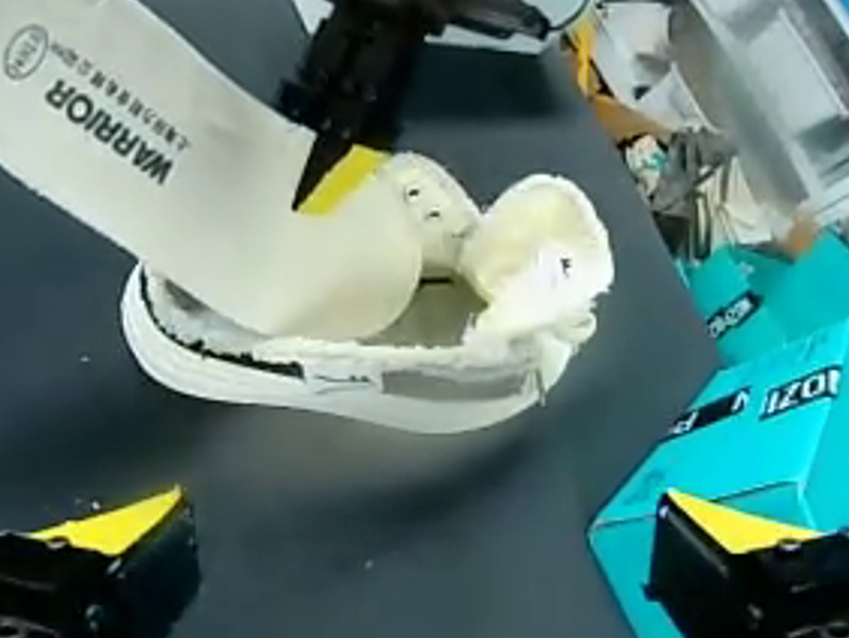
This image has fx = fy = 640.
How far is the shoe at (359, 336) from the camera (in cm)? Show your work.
Physical size ~ 21.5 cm
Endpoints: (157, 382), (610, 281)
Apparent size = sqrt((610 - 157)**2 + (382 - 281)**2) = 464 px
Distance from the camera = focal length * physical size / apparent size = 640 * 21.5 / 464 = 29.7 cm
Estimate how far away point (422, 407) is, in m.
0.317
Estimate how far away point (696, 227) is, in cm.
166.8
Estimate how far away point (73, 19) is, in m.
0.154
